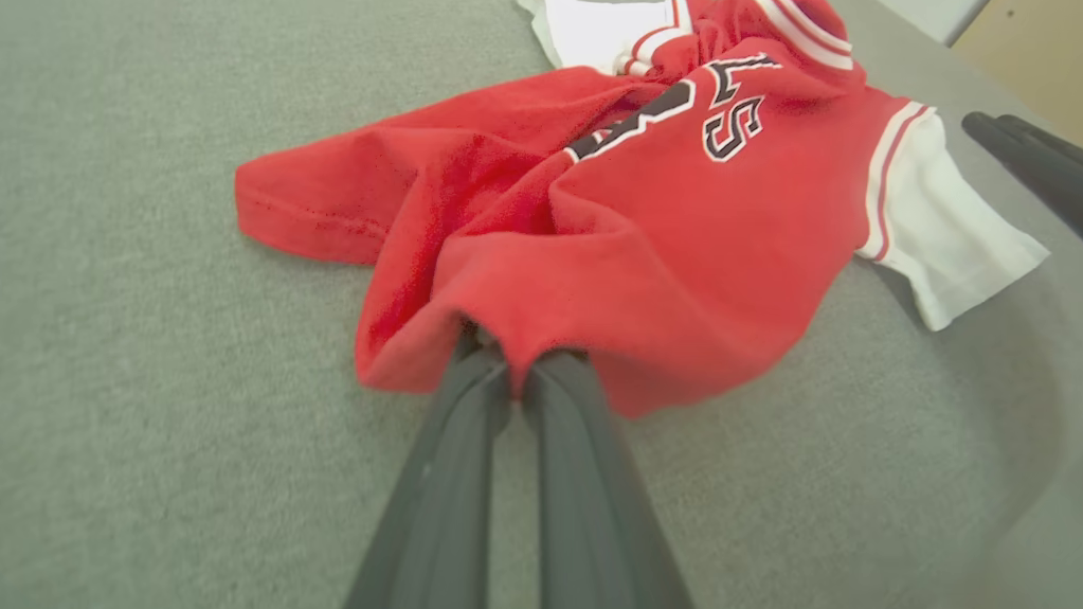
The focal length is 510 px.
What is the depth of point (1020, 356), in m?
0.260
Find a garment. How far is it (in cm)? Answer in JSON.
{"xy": [653, 172], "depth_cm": 22.7}
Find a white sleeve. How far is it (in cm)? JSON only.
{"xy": [940, 238], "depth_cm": 27.3}
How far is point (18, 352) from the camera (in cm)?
15.8
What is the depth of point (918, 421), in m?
0.223
